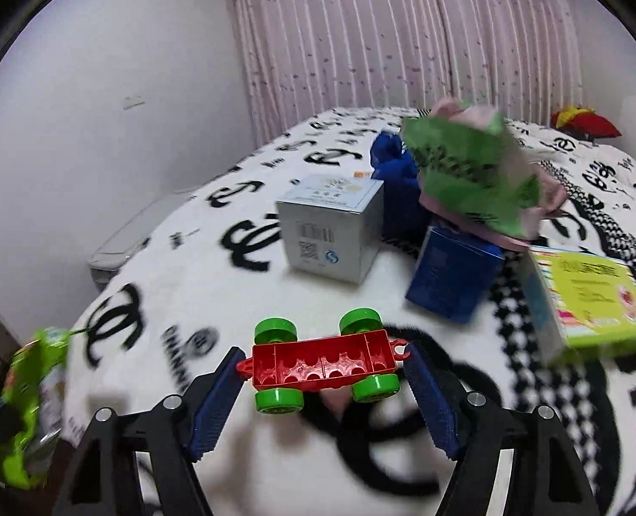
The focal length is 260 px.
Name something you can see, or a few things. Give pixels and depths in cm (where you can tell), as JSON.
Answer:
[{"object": "green-pink packet", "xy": [471, 165]}, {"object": "silver-blue box", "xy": [331, 232], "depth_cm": 17.2}, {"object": "yellow-green box", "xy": [591, 303]}, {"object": "dark blue box", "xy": [454, 281], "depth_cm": 13.8}]

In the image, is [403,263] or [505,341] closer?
[505,341]

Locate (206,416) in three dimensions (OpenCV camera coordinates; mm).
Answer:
(-37, 50, 68)

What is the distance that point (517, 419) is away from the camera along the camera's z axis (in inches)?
2.22

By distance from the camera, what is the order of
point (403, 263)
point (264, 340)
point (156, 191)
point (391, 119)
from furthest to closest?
point (156, 191) → point (391, 119) → point (403, 263) → point (264, 340)

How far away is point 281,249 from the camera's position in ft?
0.795

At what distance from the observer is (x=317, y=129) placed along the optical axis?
0.812m

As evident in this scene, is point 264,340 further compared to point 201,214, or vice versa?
point 201,214

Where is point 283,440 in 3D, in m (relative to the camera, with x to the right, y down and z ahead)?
(-0.019, 0.095, 0.113)

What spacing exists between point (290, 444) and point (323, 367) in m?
0.059

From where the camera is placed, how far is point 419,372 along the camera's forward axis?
0.088m

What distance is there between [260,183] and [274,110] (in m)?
2.119

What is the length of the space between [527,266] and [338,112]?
116.9 centimetres

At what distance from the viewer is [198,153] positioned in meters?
1.639

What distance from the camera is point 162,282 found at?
242 millimetres

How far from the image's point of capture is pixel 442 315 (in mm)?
153

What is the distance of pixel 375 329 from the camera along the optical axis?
112mm

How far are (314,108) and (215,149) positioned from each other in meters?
0.922
